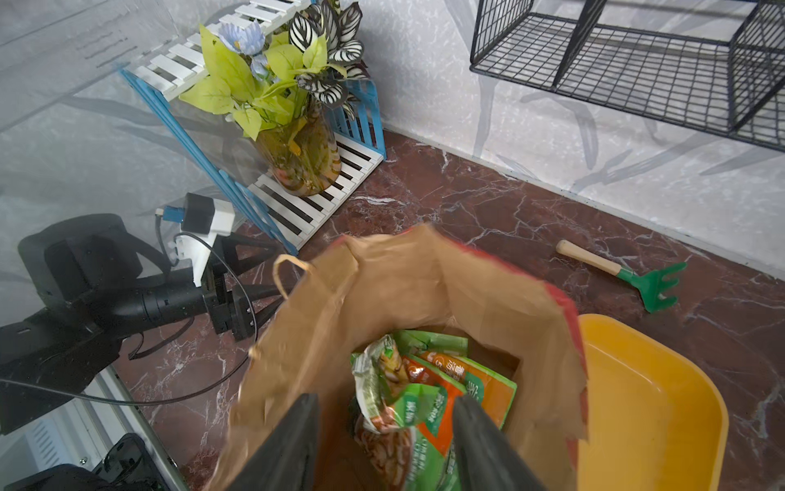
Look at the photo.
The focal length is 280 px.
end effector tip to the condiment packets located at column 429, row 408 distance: 185 mm.
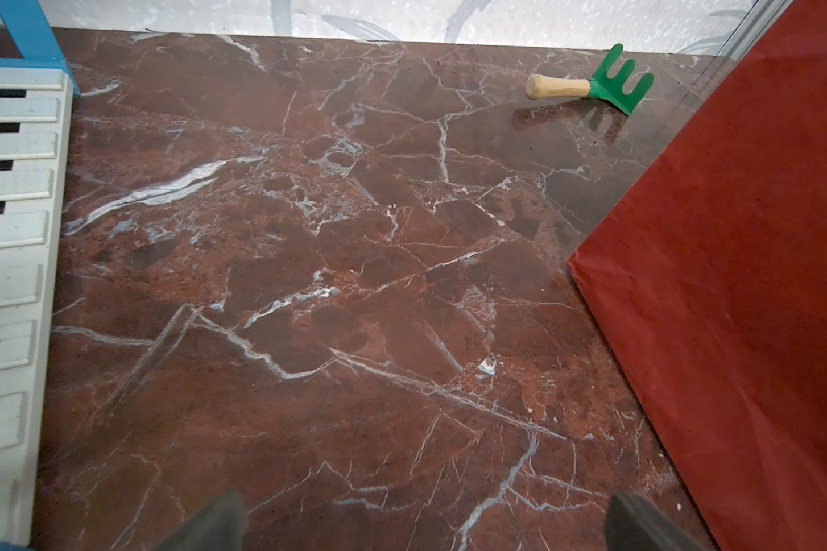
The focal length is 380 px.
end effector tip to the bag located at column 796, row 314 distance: 181 mm.
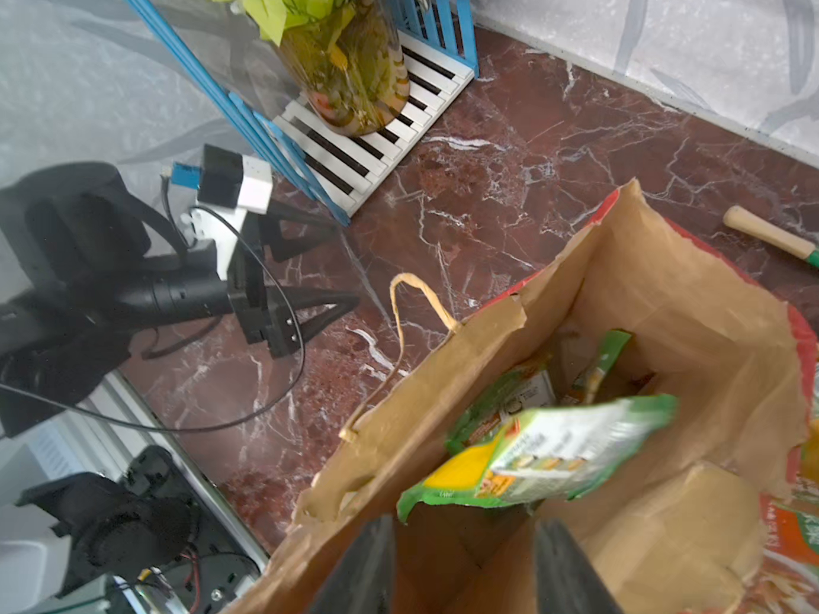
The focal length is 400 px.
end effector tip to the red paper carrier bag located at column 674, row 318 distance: 221 mm.
